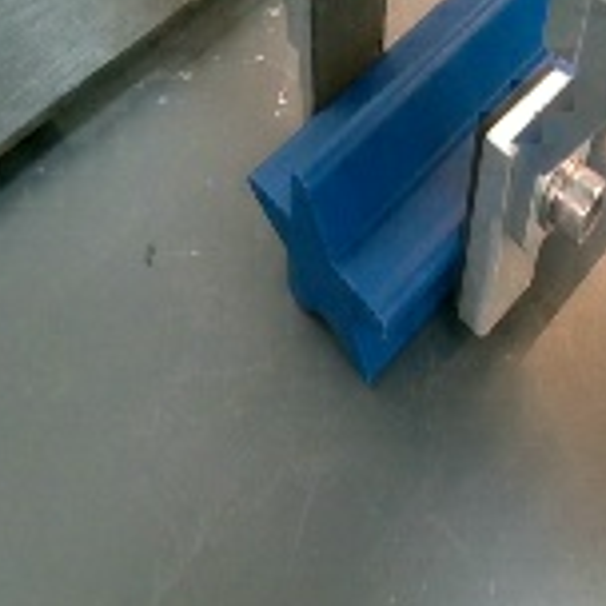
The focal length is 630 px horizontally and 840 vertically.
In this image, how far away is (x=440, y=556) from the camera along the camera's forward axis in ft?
0.401

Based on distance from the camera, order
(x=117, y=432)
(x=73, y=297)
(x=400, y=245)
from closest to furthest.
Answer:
(x=400, y=245) < (x=117, y=432) < (x=73, y=297)

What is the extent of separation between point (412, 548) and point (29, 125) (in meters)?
0.140

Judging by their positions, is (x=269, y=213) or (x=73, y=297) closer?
(x=269, y=213)

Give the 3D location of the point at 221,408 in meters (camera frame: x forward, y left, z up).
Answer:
(0.146, 0.018, -0.018)

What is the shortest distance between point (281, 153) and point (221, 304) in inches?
1.44

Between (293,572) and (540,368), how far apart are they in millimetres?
64

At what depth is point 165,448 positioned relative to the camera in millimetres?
144

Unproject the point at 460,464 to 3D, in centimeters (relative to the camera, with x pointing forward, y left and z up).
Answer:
(13.0, -3.4, -2.6)

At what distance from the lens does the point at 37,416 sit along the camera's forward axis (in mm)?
153

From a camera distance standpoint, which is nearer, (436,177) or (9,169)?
(436,177)

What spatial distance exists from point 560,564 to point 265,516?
0.061 metres

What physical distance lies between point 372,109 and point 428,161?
17 millimetres

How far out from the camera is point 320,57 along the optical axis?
0.137 meters

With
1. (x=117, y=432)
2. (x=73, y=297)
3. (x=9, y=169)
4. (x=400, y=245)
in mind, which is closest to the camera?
(x=400, y=245)

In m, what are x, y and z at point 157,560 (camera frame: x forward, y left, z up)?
(0.132, 0.030, -0.040)

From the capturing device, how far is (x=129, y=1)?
196 millimetres

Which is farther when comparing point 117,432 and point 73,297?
point 73,297

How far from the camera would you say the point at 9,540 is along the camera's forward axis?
0.459ft

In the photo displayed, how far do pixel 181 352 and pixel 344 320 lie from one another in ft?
0.142

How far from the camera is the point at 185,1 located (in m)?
0.201

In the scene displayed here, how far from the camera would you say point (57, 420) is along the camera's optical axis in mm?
152

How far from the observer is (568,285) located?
5.72 inches
